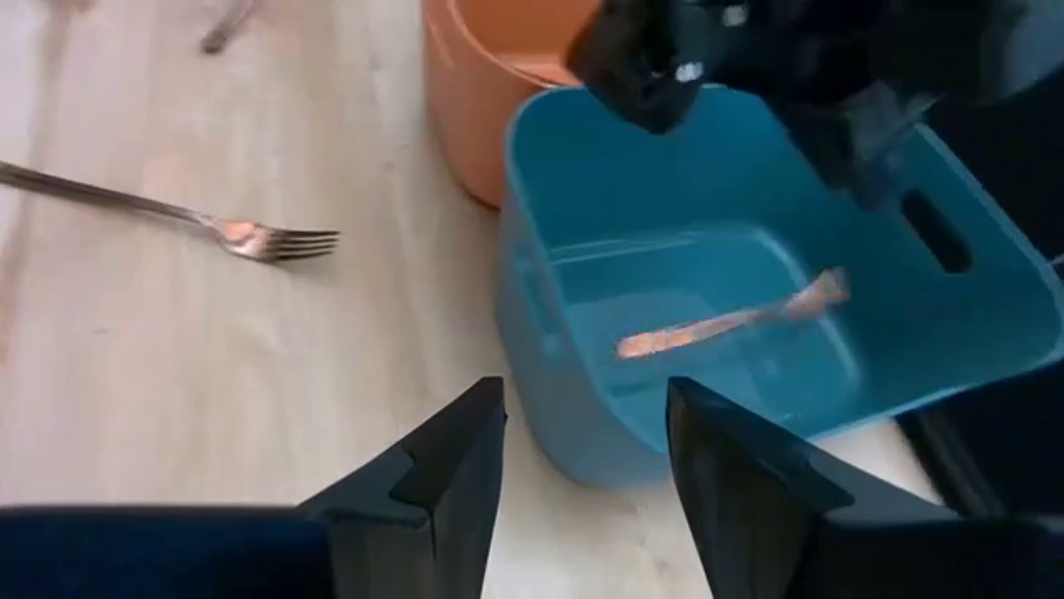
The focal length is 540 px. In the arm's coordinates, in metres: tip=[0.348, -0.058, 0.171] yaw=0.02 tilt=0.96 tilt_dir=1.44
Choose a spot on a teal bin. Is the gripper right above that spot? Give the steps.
Teal bin: at (998, 358)
Where the gripper would land: (479, 543)
Gap right in the image ≈ 0.257 m
Gap up in the image ≈ 0.084 m
Image right, in the arm's axes = (cos(yaw), sin(yaw)) = (cos(0.02), sin(0.02)) = (1.000, 0.020)
Image up, in the arm's axes = (-sin(yaw), cos(yaw)) = (-0.020, 1.000)
Move = gap right × image right + gap up × image up = 0.257 × (1.000, 0.020) + 0.084 × (-0.020, 1.000) = (0.255, 0.089) m
New position = tip + move = (0.348, -0.058) + (0.255, 0.089) = (0.603, 0.031) m
Distance to move = √(0.255² + 0.089²) = 0.270 m
Lined up (within 0.02 m)? 0.270 ≥ 0.02, so no
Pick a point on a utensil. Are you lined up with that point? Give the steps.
Utensil: at (732, 321)
Where the gripper would land: (479, 543)
Gap right in the image ≈ 0.161 m
Gap up in the image ≈ 0.142 m
Image right, in the arm's axes = (cos(yaw), sin(yaw)) = (cos(0.02), sin(0.02)) = (1.000, 0.020)
Image up, in the arm's axes = (-sin(yaw), cos(yaw)) = (-0.020, 1.000)
Move = gap right × image right + gap up × image up = 0.161 × (1.000, 0.020) + 0.142 × (-0.020, 1.000) = (0.158, 0.145) m
New position = tip + move = (0.348, -0.058) + (0.158, 0.145) = (0.506, 0.087) m
Distance to move = √(0.158² + 0.145²) = 0.214 m
Lined up (within 0.02 m)? 0.214 ≥ 0.02, so no
